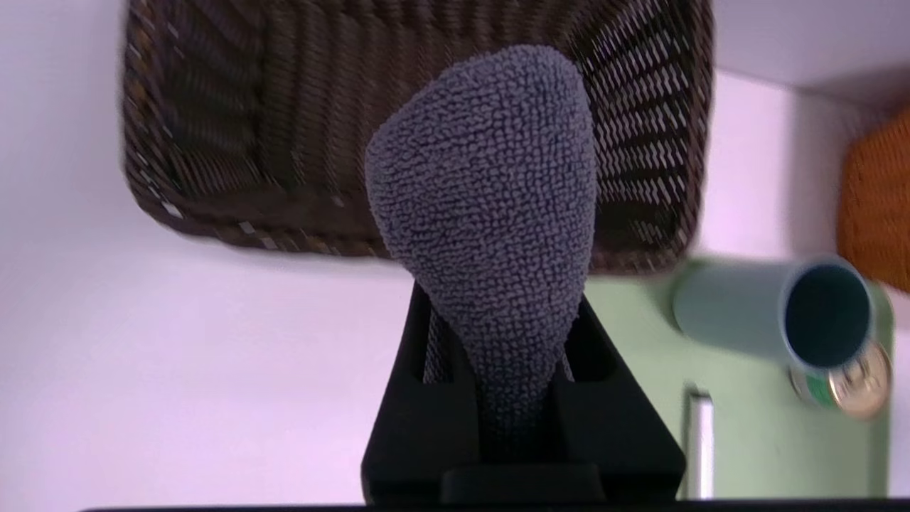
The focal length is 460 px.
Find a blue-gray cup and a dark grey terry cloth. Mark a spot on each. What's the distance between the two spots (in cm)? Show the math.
Blue-gray cup: pixel (766, 318), depth: about 28.1 cm
Dark grey terry cloth: pixel (481, 161), depth: about 7.5 cm
Gap in the image plane: about 19.6 cm
Depth gap = 28.1 - 7.5 = 20.6 cm
Distance = sqrt(gap in the image plane^2 + depth gap^2) = sqrt(19.6^2 + 20.6^2) = 28.4 cm
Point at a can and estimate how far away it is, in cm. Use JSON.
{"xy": [851, 390], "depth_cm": 36.7}
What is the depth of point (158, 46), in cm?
20.2
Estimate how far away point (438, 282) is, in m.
0.087
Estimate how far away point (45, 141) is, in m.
0.278
